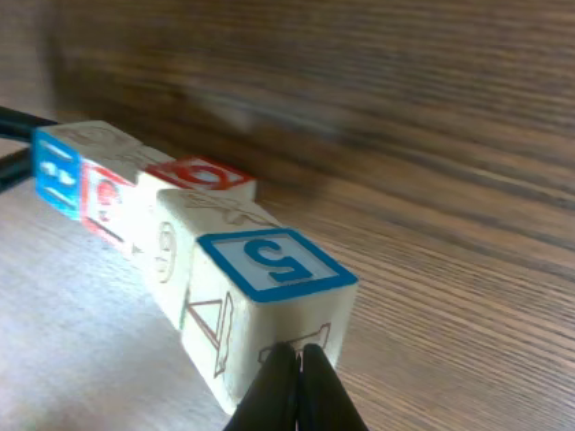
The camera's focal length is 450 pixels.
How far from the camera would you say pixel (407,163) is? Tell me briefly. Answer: Approximately 13.2 cm.
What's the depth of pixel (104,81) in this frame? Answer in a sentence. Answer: Its depth is about 19.4 cm.
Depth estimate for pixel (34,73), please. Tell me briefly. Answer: 22.0 cm.
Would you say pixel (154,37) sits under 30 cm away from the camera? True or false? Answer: true
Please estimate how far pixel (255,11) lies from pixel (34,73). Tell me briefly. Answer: 13.7 cm or so.
